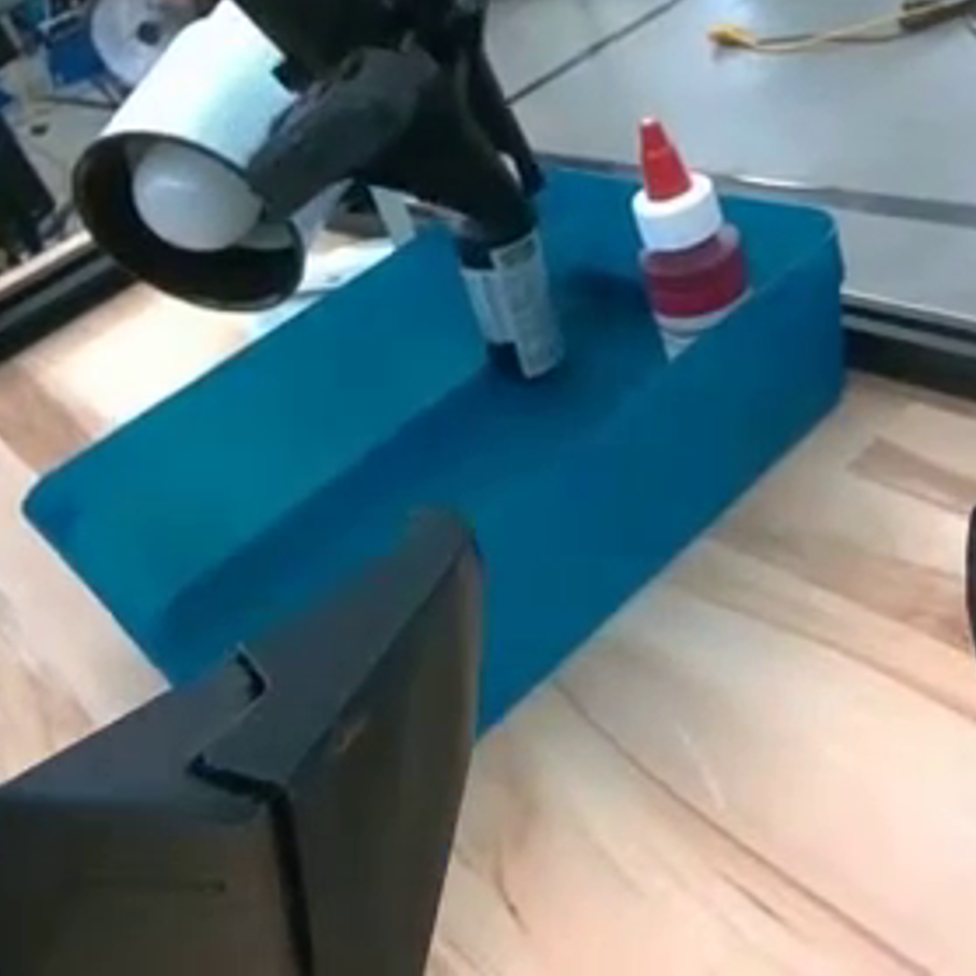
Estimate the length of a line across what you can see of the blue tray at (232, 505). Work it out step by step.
True span: about 28.2 cm
Opposite edges: (162, 667), (835, 239)
Span in the image = sqrt((835 - 162)^2 + (667 - 239)^2) = 798 px
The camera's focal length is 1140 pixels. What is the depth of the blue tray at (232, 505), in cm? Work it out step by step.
Depth = focal length * true span / span in the image = 1140 * 28.2 / 798 = 40.3 cm
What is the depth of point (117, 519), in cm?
41.9
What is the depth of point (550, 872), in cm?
29.0
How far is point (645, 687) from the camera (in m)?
0.33
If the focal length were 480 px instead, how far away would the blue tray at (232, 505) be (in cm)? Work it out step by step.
Depth = focal length * true span / span in the image = 480 * 28.2 / 798 = 17.0 cm
